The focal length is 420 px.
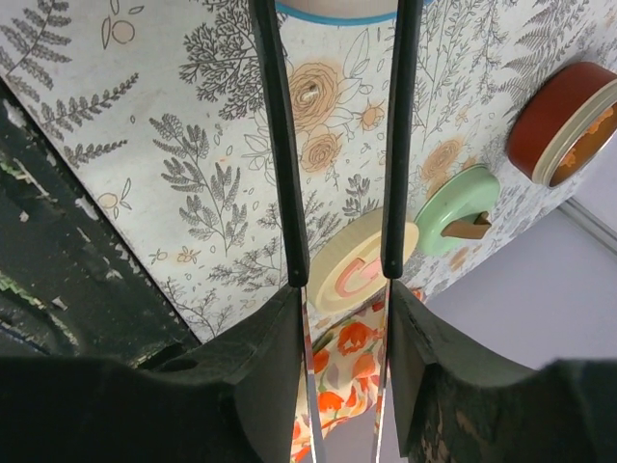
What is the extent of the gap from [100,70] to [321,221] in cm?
17.8

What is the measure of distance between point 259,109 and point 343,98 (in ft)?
0.169

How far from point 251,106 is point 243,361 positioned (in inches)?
5.67

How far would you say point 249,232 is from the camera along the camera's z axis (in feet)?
0.860

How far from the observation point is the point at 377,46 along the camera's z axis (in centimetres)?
21.3

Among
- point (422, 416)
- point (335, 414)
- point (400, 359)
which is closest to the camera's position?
point (422, 416)

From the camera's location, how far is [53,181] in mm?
167

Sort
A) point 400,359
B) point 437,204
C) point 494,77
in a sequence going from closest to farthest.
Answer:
point 400,359 < point 494,77 < point 437,204

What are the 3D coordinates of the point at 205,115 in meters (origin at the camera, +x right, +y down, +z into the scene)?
(-0.044, -0.050, 0.185)

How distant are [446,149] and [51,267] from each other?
0.922 feet

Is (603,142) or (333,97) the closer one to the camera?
(333,97)

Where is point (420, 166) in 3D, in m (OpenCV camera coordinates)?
(0.091, -0.052, 0.331)

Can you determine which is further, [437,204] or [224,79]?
[437,204]

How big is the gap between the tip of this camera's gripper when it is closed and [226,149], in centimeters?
9.7

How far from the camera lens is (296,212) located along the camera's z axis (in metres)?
0.122

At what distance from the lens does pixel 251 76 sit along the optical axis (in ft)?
0.605

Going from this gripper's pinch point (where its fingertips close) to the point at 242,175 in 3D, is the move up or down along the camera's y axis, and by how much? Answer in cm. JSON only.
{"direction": "up", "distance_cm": 5.0}

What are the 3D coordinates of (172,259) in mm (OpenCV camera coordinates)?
(-75, 16, 239)

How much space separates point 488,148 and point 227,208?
26.9 cm

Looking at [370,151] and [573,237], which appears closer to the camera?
[370,151]

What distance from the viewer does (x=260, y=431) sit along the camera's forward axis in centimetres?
7.3

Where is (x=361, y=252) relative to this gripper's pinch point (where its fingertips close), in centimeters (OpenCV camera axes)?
(3.0, -0.3, 18.8)

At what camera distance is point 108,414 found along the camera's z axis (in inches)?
1.38

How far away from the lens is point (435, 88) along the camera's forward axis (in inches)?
10.51

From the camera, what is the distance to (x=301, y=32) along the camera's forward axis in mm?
183

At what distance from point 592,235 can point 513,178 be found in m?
0.445

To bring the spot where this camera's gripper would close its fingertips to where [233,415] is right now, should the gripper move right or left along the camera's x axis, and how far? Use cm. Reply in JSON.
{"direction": "left", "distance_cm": 2.3}
